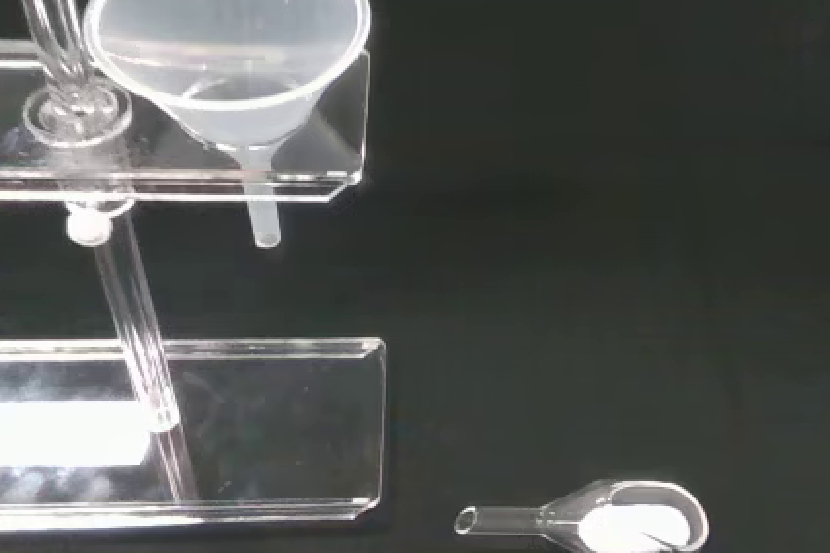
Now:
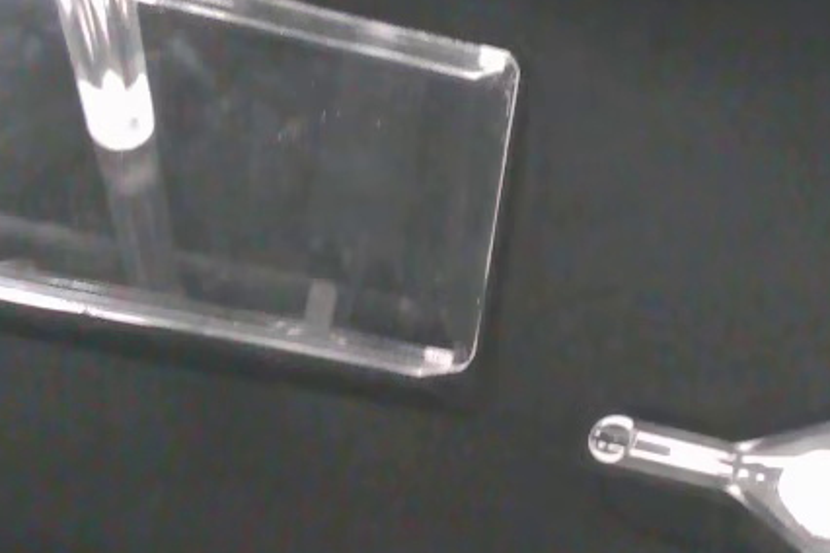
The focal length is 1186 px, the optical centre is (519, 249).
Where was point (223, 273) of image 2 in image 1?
[228, 486]
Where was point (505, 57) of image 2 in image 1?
[377, 340]
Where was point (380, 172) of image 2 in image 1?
[312, 415]
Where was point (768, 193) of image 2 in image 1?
[549, 378]
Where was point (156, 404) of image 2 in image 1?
out of view
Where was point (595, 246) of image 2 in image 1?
[447, 428]
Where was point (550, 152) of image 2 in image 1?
[413, 384]
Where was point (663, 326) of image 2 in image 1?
[495, 462]
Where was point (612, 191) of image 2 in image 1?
[453, 397]
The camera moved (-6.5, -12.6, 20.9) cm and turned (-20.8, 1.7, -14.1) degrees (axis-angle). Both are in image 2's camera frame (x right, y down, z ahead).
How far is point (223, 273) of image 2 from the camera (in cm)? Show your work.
Same point in image 1: (228, 486)
Lens distortion: small
With the camera's turn undone = (228, 486) rotated by (20.8, -1.7, 14.1) degrees = (193, -29)
Disparity in y = -29 - 273 = -302 px
Pixels from centre = -29 - 249 = -278 px
Depth = (focal length * move down - pixels from centre * move ahead) / disparity = (1186 * (-12.6) - (-278) * 20.9) / (-302) = (-14943.6 - (-5810.2)) / (-302) = -9133.4 / (-302) = 30.2 cm
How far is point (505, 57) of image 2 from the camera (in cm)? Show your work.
Same point in image 1: (377, 340)
Lens distortion: small
With the camera's turn undone = (377, 340) rotated by (20.8, -1.7, 14.1) degrees = (370, -141)
Disparity in y = -141 - 57 = -198 px
Pixels from centre = -141 - 249 = -390 px
Depth = (focal length * move down - pixels from centre * move ahead) / disparity = (1186 * (-12.6) - (-390) * 20.9) / (-198) = (-14943.6 - (-8151)) / (-198) = -6792.6 / (-198) = 34.3 cm
